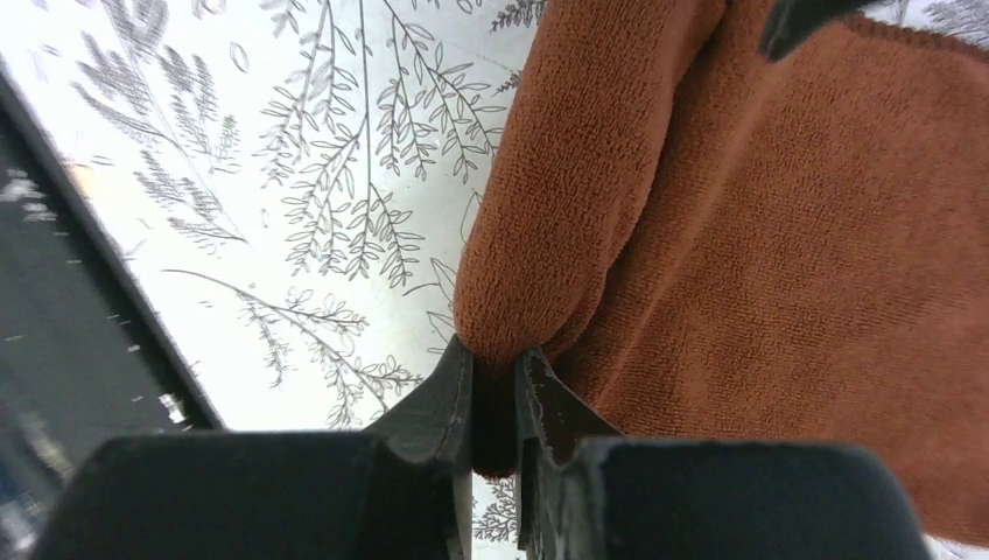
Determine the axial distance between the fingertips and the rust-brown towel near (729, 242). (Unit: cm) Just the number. 2.8
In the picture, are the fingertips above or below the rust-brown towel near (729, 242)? below
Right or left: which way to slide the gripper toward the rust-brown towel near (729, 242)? right
